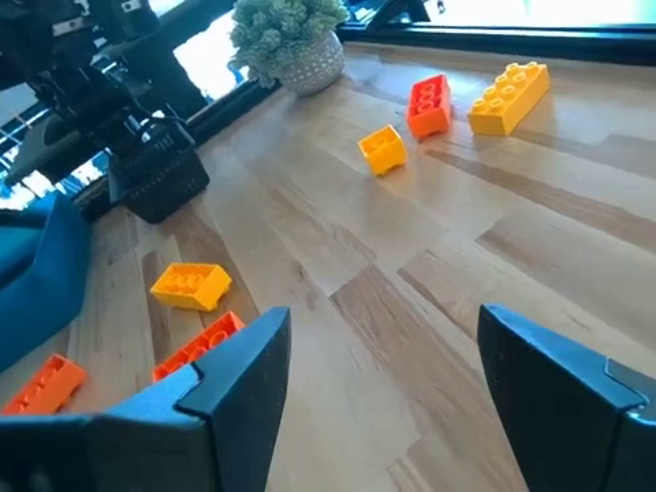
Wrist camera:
Using the gripper's own axes, the move from the fingertips to the orange block at pixel (x=45, y=394) is 9.6 in left, 6.7 in down and 7.1 in forward.
